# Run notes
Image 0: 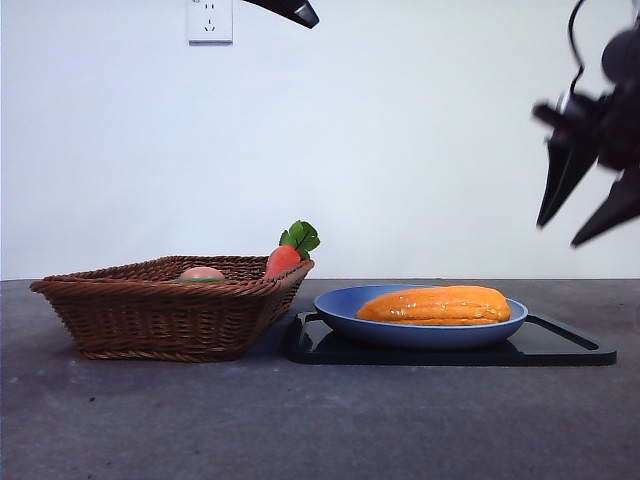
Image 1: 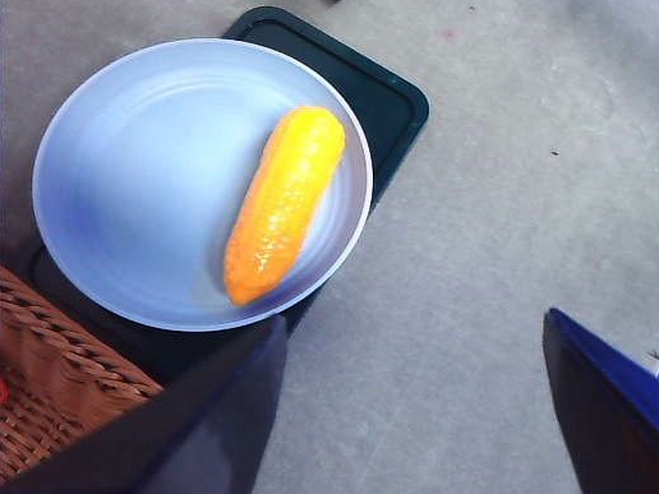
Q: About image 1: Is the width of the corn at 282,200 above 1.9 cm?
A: Yep.
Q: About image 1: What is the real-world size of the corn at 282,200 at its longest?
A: 13.9 cm.
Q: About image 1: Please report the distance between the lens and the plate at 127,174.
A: 38.7 cm.
